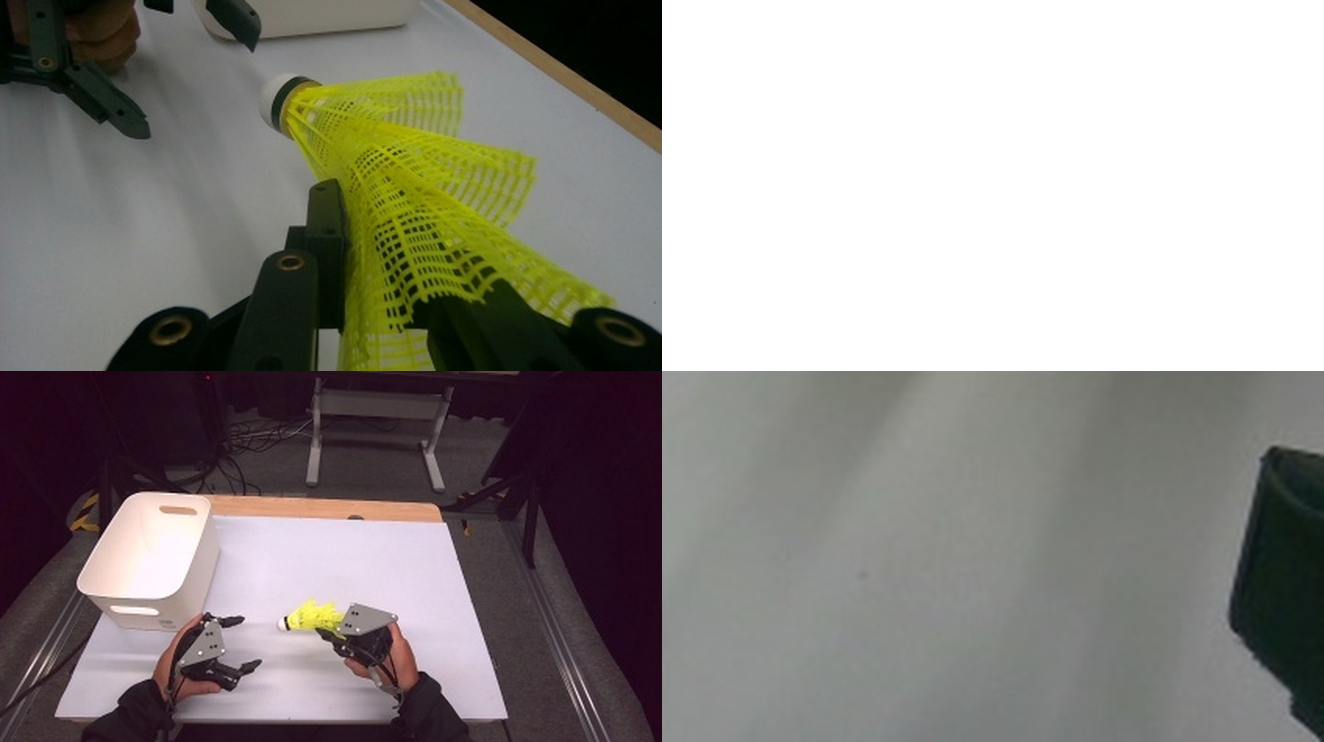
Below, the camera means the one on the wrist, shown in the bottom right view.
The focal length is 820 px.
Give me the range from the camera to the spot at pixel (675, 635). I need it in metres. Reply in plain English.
The spot at pixel (675, 635) is at a depth of 0.154 m.
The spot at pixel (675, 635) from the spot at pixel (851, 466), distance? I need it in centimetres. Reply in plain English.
The direct distance between the spot at pixel (675, 635) and the spot at pixel (851, 466) works out to 5.4 cm.
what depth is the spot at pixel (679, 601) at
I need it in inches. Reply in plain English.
Measured from the camera, the spot at pixel (679, 601) is 6.3 in away.
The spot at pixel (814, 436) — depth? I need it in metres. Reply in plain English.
Seen from the camera, the spot at pixel (814, 436) lies at a depth of 0.186 m.
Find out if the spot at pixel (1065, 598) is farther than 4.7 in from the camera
yes
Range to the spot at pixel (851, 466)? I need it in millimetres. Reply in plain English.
Looking through the camera, the spot at pixel (851, 466) is about 180 mm away.
